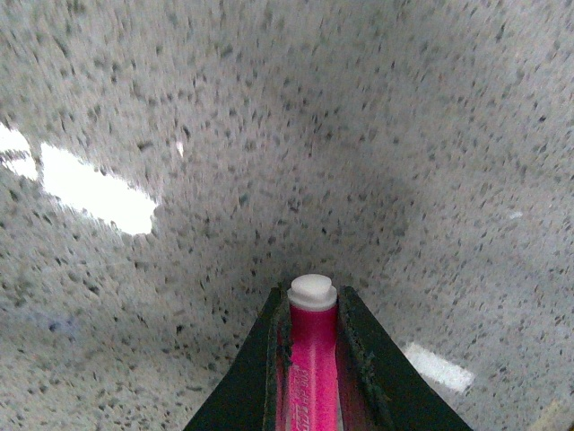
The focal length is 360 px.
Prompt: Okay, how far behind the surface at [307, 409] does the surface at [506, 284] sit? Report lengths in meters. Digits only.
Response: 0.030

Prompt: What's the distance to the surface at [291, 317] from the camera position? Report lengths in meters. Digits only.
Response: 0.089

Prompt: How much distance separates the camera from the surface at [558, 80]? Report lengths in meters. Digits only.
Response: 0.112

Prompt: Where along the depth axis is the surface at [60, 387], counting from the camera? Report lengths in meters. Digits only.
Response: 0.094

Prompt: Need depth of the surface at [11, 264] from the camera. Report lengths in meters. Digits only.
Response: 0.085

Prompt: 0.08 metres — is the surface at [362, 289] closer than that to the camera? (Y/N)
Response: N

